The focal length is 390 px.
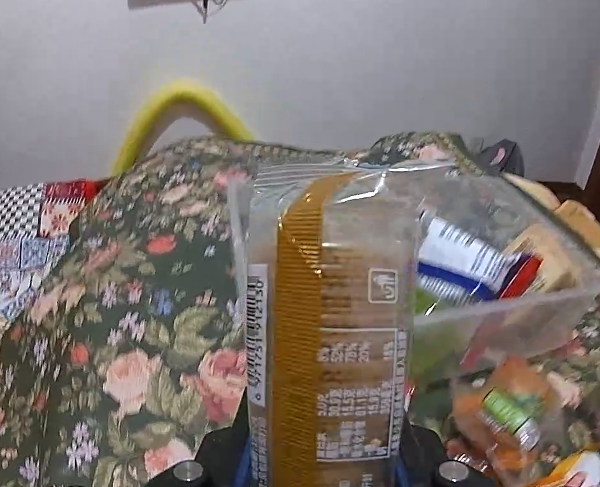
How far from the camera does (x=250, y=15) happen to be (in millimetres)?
1198

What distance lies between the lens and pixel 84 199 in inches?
30.29

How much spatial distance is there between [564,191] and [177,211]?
2.302 m

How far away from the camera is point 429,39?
136.0 cm

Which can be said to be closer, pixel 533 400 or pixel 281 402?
pixel 281 402

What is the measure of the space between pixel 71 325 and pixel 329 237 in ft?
0.931

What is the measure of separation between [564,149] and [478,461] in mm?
2241

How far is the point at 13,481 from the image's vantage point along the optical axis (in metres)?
0.185

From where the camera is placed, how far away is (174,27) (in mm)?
1158

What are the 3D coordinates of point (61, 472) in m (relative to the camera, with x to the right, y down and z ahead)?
(-0.147, 0.129, 0.172)

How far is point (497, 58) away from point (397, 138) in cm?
119.5

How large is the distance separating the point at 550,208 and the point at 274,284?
0.536m

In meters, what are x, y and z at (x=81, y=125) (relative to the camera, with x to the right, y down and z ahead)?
(-0.804, -0.461, 1.244)

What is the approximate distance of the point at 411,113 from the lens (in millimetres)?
1542

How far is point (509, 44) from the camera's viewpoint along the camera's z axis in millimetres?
1407

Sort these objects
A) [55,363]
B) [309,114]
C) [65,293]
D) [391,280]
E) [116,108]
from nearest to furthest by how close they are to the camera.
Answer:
[391,280], [55,363], [65,293], [116,108], [309,114]

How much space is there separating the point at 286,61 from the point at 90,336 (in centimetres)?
129.4

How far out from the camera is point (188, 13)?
114.2 cm

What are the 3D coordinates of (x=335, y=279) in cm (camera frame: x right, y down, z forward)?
(0.7, 0.7, 7.3)

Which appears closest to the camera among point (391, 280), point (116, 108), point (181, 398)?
point (391, 280)

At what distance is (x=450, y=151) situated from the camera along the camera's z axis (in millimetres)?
624

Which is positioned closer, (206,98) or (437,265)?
(437,265)
